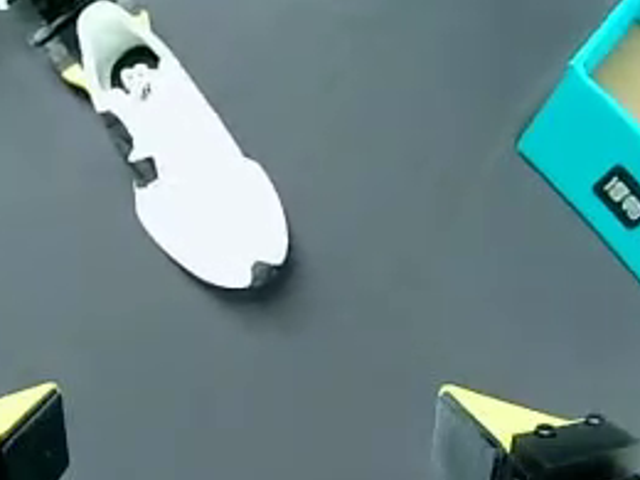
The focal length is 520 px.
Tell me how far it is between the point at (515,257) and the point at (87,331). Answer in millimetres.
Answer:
About 395 mm apart.
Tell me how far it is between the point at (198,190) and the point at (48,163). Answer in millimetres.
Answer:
About 194 mm apart.
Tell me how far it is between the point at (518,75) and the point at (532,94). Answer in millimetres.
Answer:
About 27 mm apart.
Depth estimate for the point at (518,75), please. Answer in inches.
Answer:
It's roughly 20.1 in from the lens.
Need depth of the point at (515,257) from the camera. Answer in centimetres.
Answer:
It's about 45.3 cm away.
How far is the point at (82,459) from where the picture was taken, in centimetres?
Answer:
Depth: 39.5 cm.
